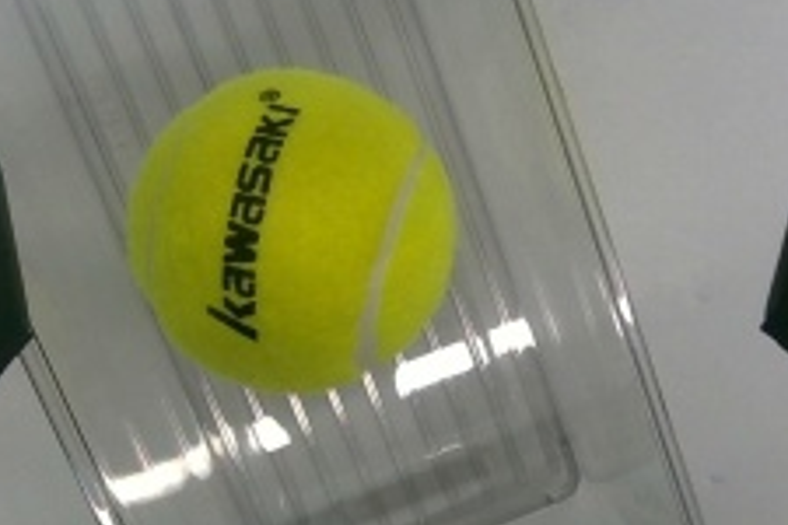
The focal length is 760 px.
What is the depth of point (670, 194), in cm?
20.6
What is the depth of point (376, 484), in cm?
20.8
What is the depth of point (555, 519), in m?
0.216
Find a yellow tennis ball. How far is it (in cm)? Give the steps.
Pixel: (292, 232)
Endpoints: (154, 306), (433, 151)
Size in pixels = √((433 - 154)² + (306 - 151)²) = 319 px
Real size ≈ 5.8 cm
Distance from the camera = focal length · real size / size in pixels = 760 · 5.8 / 319 = 13.8 cm
